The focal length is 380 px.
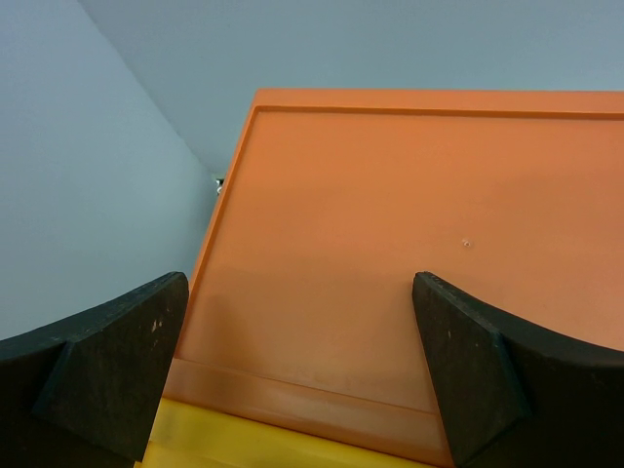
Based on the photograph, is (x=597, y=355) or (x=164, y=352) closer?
(x=597, y=355)

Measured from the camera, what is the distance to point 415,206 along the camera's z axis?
0.16m

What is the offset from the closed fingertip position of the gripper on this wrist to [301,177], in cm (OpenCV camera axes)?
(0.0, -4.5, 2.6)

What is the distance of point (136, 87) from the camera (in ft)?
1.15

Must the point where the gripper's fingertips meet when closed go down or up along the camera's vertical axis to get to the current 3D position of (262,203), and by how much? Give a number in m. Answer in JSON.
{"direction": "up", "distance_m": 0.033}

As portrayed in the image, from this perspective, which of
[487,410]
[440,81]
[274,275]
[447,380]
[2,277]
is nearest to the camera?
[487,410]

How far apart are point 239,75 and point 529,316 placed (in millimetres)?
330

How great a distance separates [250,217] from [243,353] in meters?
0.06

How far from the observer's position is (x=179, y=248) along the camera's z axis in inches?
16.64

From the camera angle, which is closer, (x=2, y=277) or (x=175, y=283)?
(x=175, y=283)

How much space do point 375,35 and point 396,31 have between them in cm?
1.7

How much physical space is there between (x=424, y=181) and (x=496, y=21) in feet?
0.69

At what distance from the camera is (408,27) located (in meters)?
0.30

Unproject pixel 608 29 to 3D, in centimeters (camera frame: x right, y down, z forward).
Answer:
(22.2, -15.8, 28.5)

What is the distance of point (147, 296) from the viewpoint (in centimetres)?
11.6

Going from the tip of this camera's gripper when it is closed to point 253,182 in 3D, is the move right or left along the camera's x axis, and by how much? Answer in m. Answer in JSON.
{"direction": "left", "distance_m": 0.023}

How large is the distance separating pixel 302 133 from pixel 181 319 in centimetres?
10.2

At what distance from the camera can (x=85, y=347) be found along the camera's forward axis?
0.08 m

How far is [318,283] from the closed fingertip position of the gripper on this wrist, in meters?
0.009

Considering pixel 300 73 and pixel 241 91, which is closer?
pixel 300 73

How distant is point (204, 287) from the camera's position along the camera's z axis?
0.536 ft

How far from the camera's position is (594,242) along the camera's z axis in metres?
0.14

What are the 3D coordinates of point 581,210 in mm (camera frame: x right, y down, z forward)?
(103, -11, 145)

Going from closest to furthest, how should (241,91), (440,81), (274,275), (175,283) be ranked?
(175,283)
(274,275)
(440,81)
(241,91)

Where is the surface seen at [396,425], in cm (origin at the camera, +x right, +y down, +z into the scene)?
(2.8, 6.3, 12.8)

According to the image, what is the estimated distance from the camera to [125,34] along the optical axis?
0.33 m

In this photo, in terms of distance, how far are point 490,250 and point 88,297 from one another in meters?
0.30
